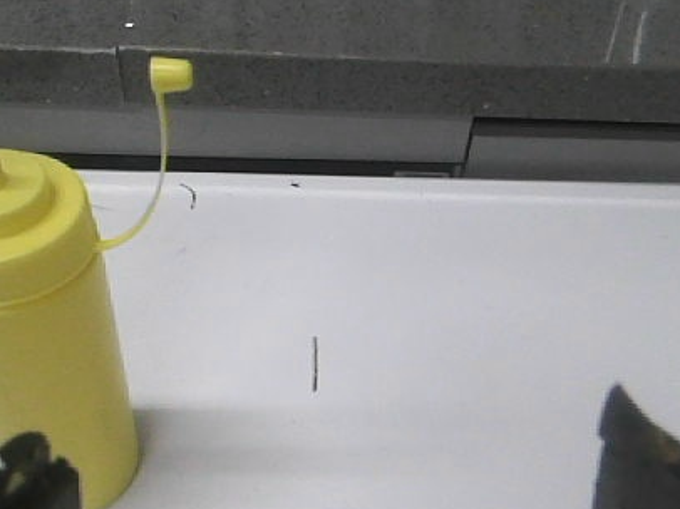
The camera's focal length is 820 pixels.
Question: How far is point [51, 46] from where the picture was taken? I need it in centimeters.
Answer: approximately 49.1 centimeters

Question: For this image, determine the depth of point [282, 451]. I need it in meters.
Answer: approximately 0.403 meters

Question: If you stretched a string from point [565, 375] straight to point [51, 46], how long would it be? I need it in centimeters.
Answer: approximately 35.2 centimeters

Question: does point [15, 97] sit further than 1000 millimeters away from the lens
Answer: no

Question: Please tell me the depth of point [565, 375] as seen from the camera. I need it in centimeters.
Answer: approximately 44.9 centimeters

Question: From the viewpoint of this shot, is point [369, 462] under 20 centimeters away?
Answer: no

